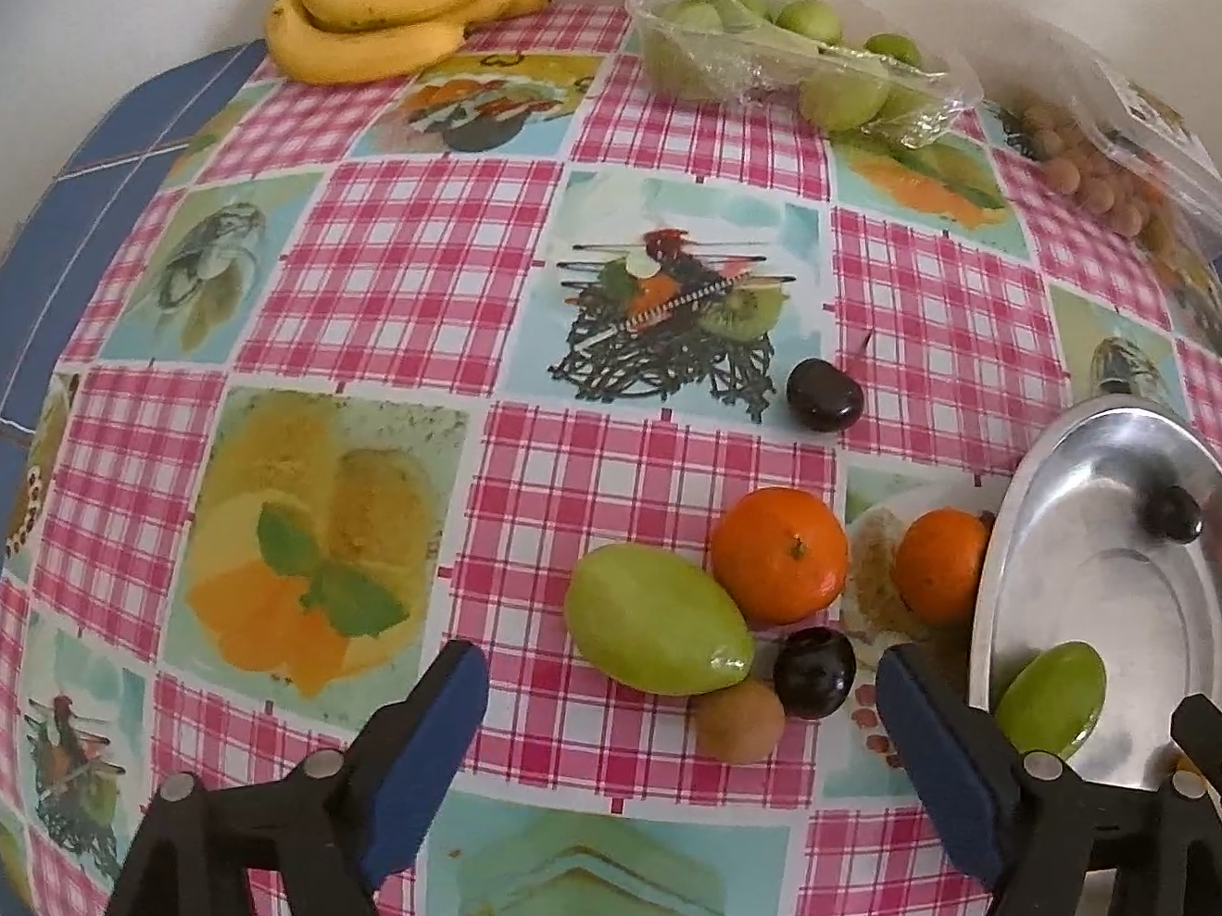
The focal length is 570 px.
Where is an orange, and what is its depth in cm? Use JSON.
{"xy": [777, 550], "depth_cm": 15.4}
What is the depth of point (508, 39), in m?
0.275
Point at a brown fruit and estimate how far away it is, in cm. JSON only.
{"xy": [741, 721], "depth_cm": 14.9}
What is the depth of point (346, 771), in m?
0.062
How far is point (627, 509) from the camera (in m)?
0.187
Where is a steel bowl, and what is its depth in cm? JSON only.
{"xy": [1050, 550], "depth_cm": 19.7}
